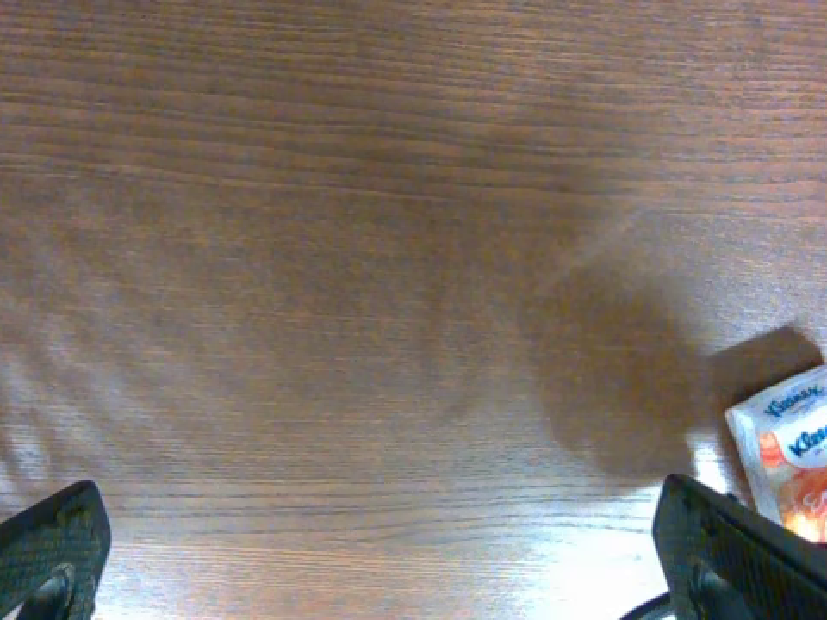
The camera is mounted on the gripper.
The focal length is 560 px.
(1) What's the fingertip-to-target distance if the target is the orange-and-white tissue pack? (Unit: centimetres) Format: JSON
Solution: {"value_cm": 22.1}
